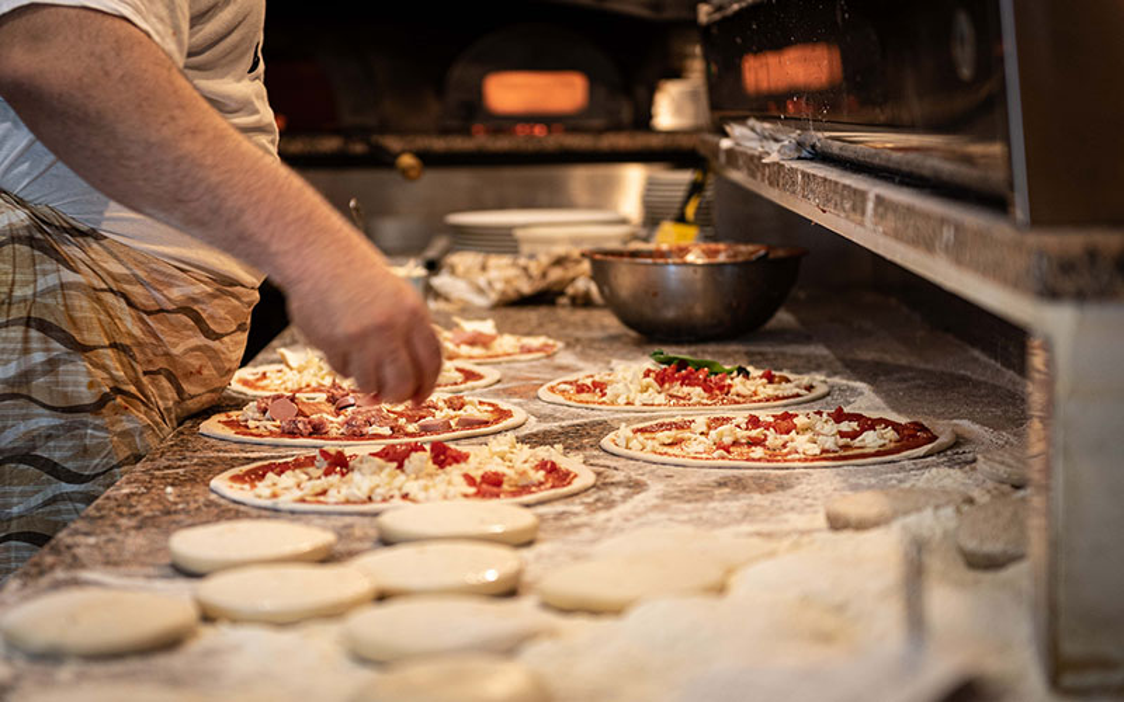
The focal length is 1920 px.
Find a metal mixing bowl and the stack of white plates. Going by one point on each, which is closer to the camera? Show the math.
Metal mixing bowl: at (694, 287), depth: about 233.8 cm
Stack of white plates: at (512, 219), depth: about 313.1 cm
Depths: 233.8 < 313.1
Closer: metal mixing bowl
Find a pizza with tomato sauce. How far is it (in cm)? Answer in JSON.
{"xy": [408, 478], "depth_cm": 165.5}
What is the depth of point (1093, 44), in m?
1.32
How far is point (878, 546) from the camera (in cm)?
144.7
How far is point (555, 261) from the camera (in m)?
2.81
